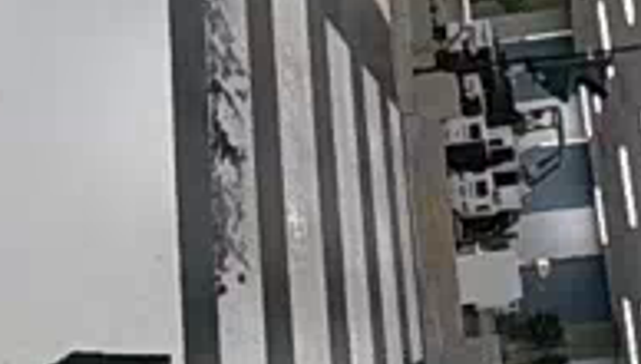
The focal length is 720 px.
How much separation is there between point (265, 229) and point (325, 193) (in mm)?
948

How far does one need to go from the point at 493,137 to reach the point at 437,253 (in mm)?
3214

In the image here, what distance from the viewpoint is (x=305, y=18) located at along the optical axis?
154.97 inches

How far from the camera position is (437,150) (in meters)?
7.93

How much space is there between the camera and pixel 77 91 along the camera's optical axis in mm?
544

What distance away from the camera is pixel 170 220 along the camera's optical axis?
65.3 centimetres

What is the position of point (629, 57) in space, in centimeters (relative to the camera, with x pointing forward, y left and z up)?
(880.5, -400.1, 160.9)

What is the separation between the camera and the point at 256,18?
3198 millimetres

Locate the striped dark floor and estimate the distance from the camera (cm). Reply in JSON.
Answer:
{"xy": [282, 183], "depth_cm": 326.6}

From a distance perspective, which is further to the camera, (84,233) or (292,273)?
(292,273)

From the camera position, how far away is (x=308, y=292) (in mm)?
3435

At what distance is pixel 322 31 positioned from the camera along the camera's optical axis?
13.828 ft

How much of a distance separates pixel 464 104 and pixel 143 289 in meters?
8.96

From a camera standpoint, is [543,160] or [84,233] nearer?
[84,233]

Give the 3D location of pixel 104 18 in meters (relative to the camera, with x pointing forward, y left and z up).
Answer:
(0.591, 0.167, 0.129)

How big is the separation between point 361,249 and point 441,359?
8.130ft

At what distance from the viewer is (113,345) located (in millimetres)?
553
